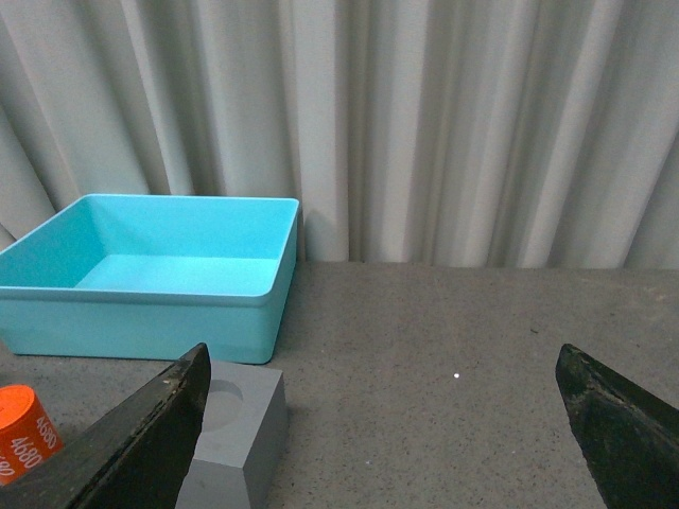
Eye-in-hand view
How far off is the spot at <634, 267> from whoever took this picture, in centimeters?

About 66.4 centimeters

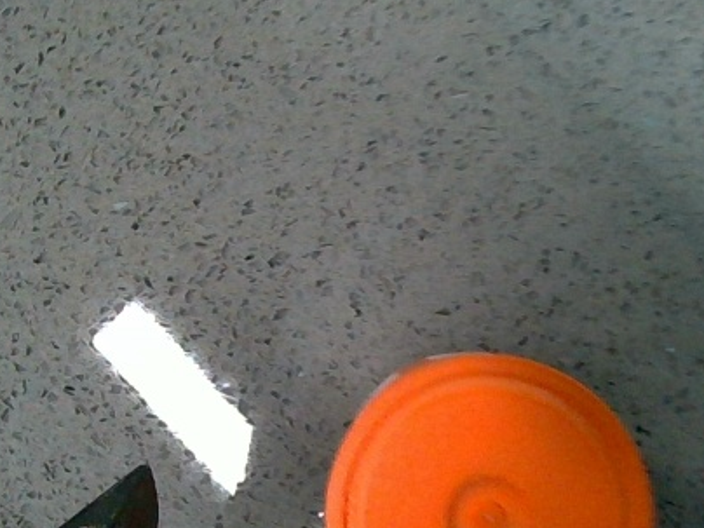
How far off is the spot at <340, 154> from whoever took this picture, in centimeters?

About 18.2 centimeters

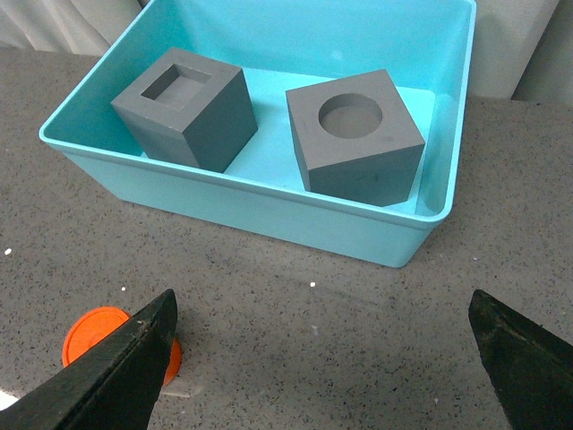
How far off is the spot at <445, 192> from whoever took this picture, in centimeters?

About 21.9 centimeters

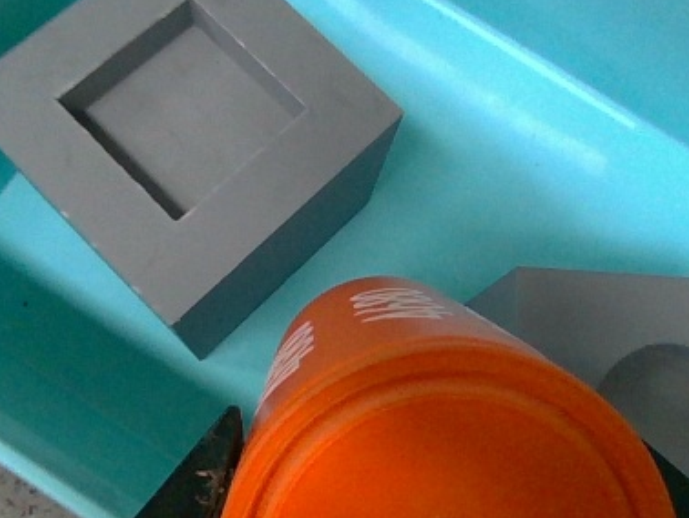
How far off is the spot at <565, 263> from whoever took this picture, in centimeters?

About 28.9 centimeters

